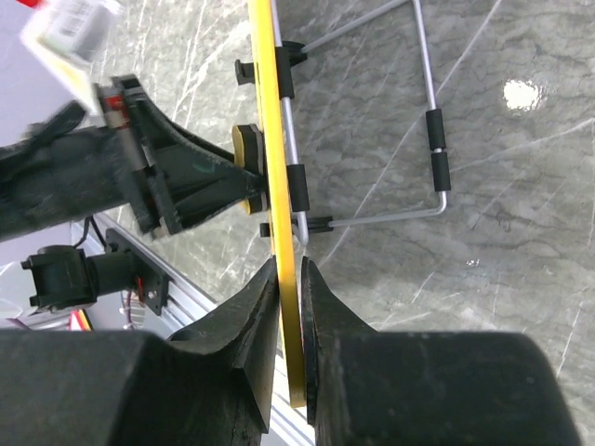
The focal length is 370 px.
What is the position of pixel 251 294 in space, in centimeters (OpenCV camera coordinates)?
(-1.5, 2.1, 10.3)

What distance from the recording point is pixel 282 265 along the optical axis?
0.115 m

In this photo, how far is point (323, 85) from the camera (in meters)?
0.304

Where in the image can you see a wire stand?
(433, 139)

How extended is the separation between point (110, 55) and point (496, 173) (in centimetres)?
59.2

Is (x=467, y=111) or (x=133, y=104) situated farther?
(x=467, y=111)

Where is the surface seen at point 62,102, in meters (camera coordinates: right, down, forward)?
(-0.453, -0.222, 0.676)

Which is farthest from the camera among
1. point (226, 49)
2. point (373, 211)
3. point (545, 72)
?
point (226, 49)

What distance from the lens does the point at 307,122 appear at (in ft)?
1.053

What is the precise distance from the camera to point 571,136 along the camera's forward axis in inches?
7.84

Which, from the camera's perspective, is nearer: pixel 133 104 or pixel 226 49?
pixel 133 104

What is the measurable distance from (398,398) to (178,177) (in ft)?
0.811

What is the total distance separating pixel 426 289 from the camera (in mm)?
265

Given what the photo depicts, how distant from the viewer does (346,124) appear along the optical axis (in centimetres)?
29.4

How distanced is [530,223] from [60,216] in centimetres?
29.1

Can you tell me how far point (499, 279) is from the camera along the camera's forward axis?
0.232 metres

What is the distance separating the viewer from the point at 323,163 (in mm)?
314

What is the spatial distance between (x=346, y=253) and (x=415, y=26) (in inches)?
6.94
